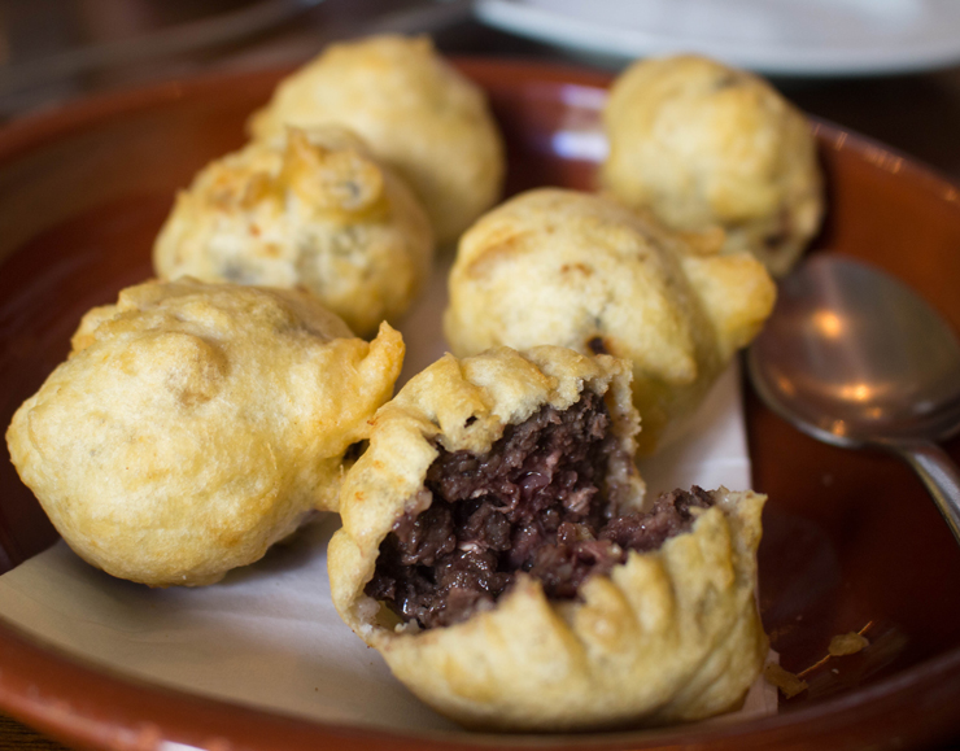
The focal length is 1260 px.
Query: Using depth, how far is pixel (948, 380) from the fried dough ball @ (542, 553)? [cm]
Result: 8.4 centimeters
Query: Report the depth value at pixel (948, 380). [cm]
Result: 19.1 centimeters
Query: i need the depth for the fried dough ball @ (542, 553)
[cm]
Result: 14.1 centimeters
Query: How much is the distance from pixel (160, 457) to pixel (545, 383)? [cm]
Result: 4.6 centimeters
